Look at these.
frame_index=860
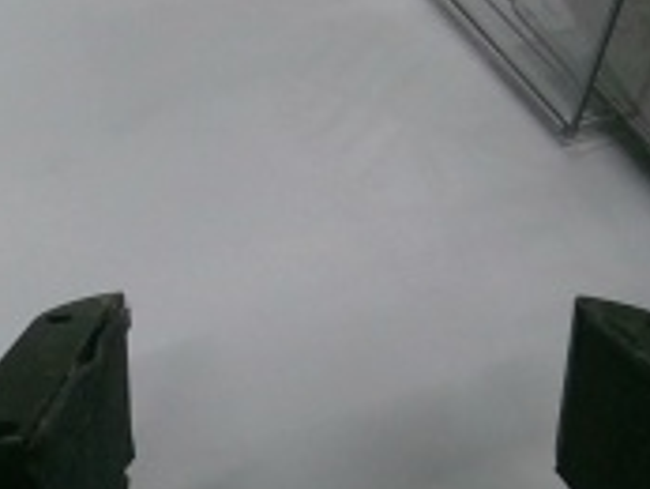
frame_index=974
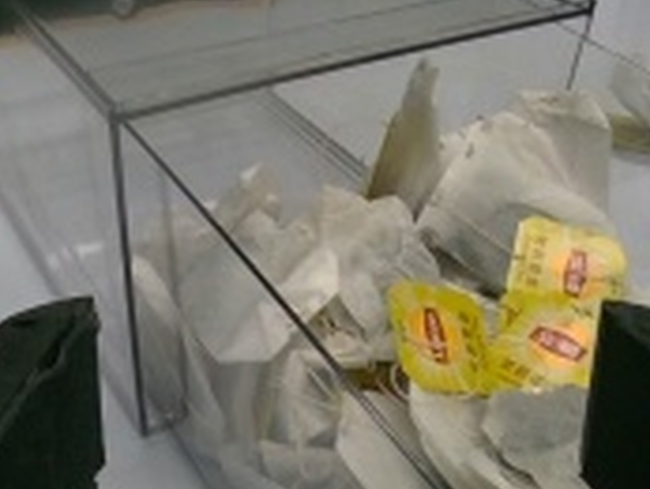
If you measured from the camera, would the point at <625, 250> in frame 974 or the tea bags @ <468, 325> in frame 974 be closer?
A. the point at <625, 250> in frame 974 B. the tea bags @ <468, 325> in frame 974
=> B
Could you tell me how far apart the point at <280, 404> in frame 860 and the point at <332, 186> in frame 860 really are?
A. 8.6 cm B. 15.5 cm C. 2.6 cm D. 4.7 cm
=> D
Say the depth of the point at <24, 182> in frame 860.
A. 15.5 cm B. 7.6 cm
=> A
